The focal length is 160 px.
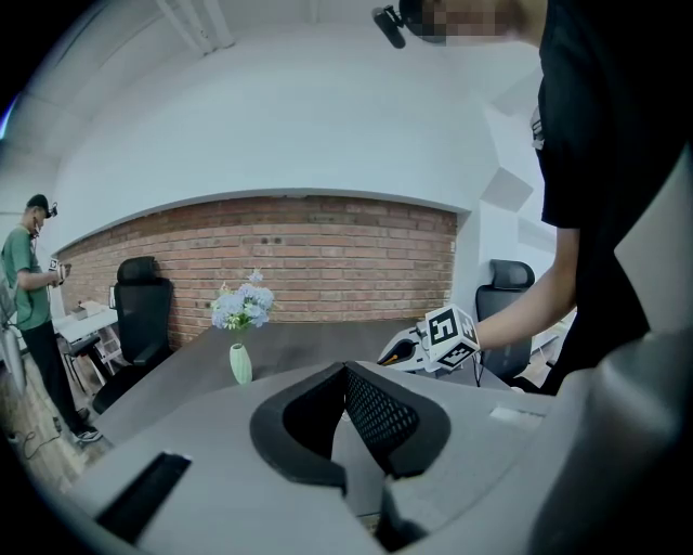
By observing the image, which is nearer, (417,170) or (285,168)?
(285,168)

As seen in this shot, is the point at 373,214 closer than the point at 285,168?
No

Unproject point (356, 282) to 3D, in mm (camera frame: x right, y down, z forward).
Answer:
(56, 33, 891)

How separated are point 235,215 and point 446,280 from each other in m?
1.315

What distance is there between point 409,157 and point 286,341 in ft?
3.493

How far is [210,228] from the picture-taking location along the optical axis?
0.742m

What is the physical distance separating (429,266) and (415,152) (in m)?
0.646

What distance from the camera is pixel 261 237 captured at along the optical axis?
793mm

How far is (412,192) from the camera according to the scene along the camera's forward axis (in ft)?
2.337

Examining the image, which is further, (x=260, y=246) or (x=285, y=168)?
(x=260, y=246)

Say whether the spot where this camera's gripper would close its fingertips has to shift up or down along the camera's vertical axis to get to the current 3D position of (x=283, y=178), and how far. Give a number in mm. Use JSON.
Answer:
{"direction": "up", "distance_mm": 491}

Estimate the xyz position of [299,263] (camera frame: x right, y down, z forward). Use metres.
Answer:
(-0.248, -0.066, 0.838)

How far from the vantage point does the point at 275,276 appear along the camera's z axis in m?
0.833

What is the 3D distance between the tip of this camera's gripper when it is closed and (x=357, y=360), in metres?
0.526

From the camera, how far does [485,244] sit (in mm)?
748

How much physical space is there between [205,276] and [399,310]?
45.99 inches

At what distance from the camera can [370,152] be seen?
662mm

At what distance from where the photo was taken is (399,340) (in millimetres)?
325

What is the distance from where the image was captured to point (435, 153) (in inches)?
27.47

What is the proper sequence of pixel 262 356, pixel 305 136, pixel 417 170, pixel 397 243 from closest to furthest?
pixel 262 356, pixel 305 136, pixel 417 170, pixel 397 243

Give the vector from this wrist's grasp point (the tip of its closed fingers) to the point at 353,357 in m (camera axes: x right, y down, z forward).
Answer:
(0.019, 0.257, 0.478)

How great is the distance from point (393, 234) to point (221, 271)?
990 millimetres

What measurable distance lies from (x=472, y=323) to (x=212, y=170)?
1.125 m

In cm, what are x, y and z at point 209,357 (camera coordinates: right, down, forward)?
(-53.6, 31.7, 49.0)

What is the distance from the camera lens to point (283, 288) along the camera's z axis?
0.847m

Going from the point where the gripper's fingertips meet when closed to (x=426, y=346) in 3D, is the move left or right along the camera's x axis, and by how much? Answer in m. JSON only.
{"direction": "right", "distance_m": 0.136}

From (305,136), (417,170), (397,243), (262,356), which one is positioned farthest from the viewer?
(397,243)
